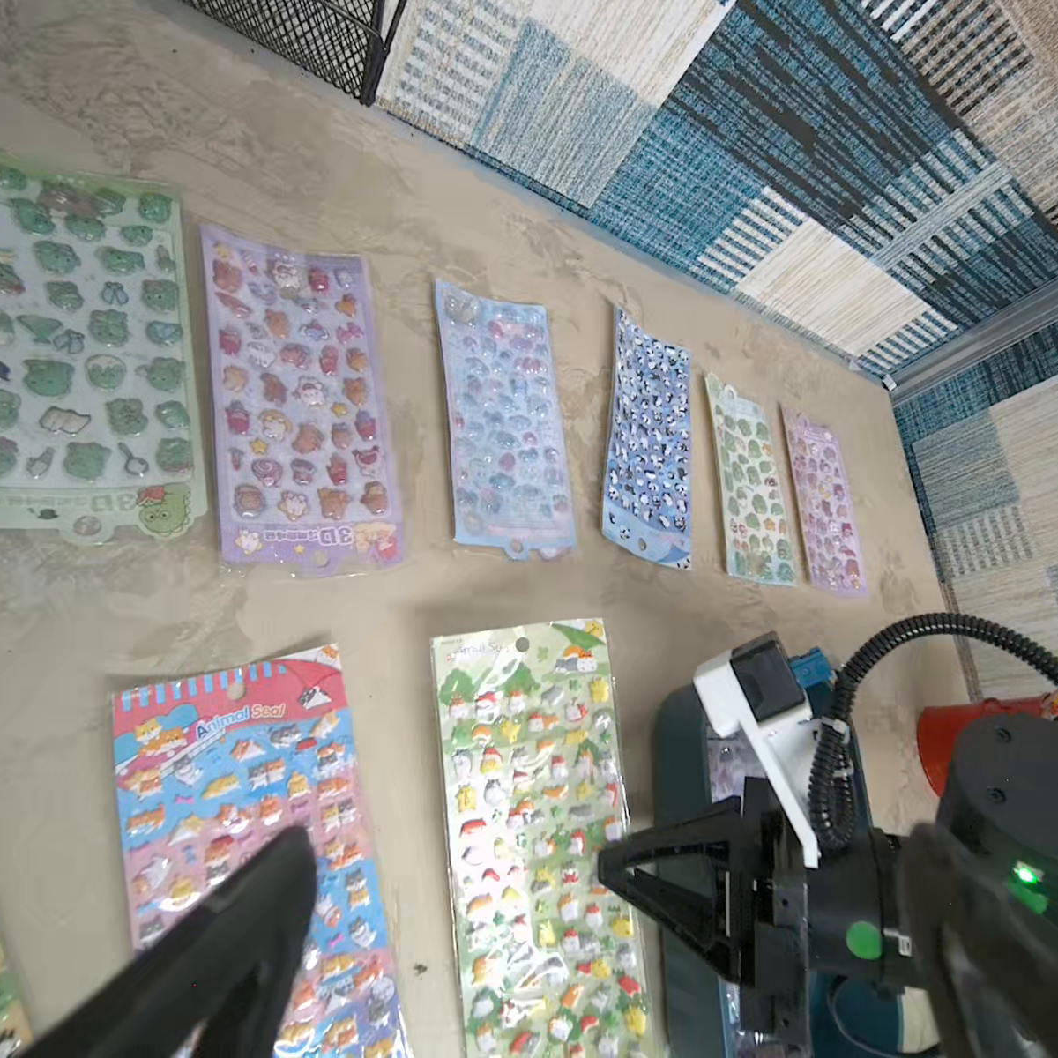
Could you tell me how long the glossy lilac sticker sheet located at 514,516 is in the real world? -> 0.195 meters
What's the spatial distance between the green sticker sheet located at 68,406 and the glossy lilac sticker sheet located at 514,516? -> 0.236 meters
